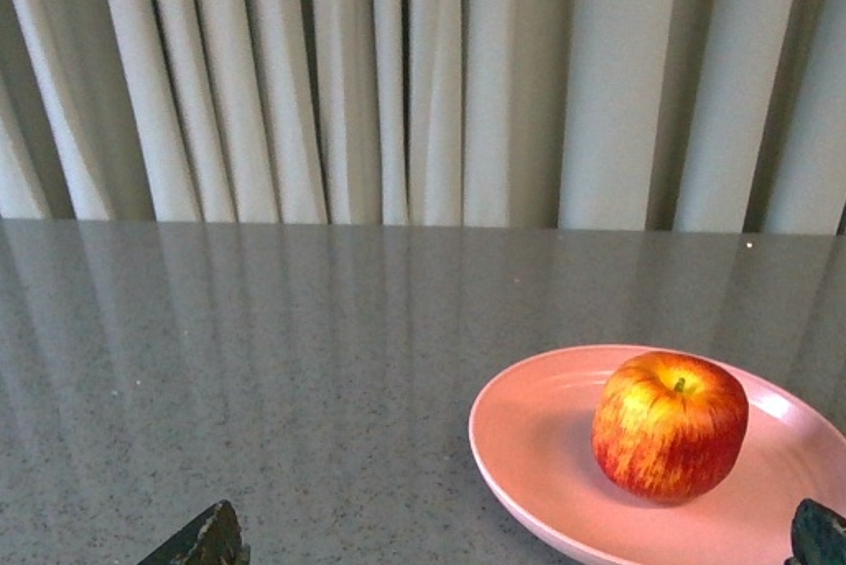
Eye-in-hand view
How much reach is still needed along the approach axis to get level with the apple? Use centimeters. Round it. Reply in plain English.
=> For the fingertips to be even with the apple, the arm must advance 16 centimetres.
The plate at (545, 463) is to the right of the end effector, true? (Y/N)
=> Y
How far is the apple displaced sideways from the gripper fingers? Use centimeters. Round it. Reply in plain English.
=> Seen from the wrist camera, the apple is offset from the fingertips by 9 centimetres right.
Along the approach direction, how far is the plate past the fingertips? Use centimeters. Round it. Reply in plain English.
=> The along-axis distance from the fingertips to the plate works out to 20 centimetres.
